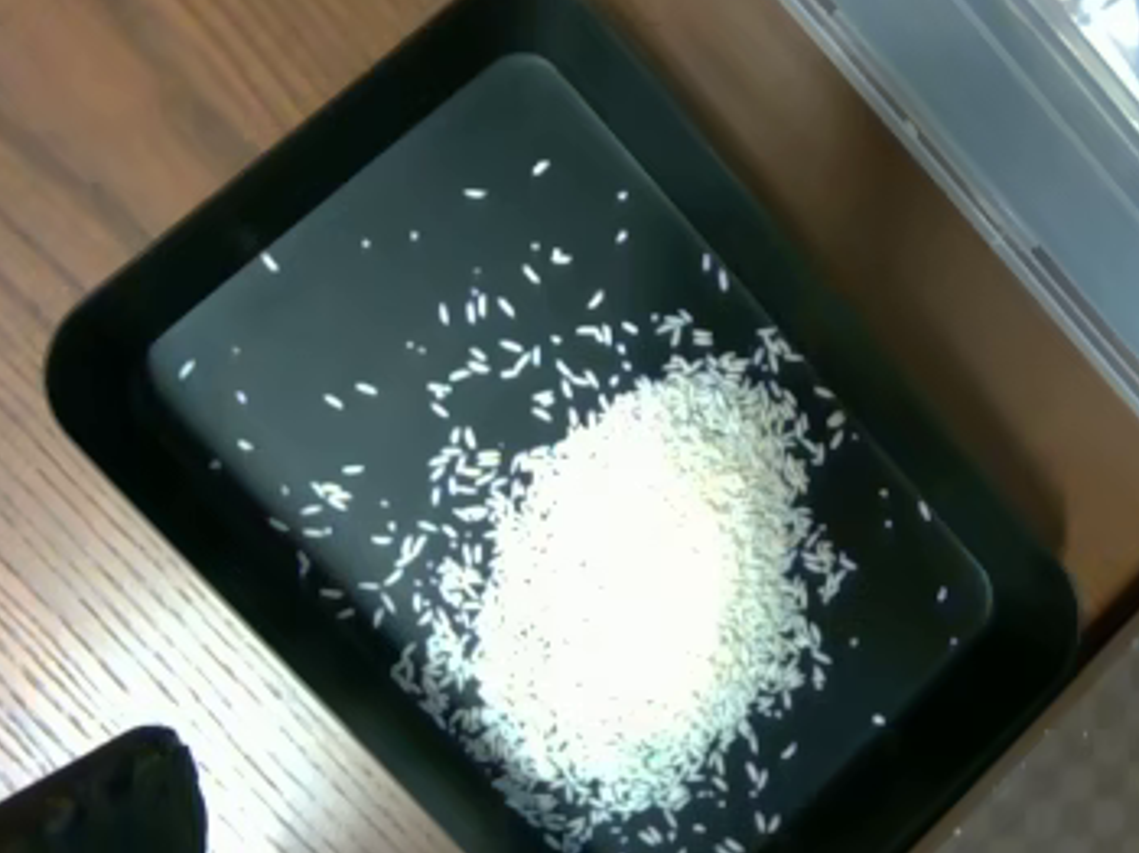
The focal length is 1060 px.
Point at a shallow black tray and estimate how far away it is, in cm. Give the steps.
Pixel: (141, 336)
Edges: (268, 155), (917, 840)
Size in pixels = √((917 - 268)² + (840 - 155)²) = 944 px
Actual size ≈ 29.3 cm
Distance = focal length · actual size / size in pixels = 1060 · 29.3 / 944 = 32.9 cm
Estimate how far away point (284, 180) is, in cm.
31.8
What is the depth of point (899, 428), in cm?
35.2
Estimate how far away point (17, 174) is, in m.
0.32
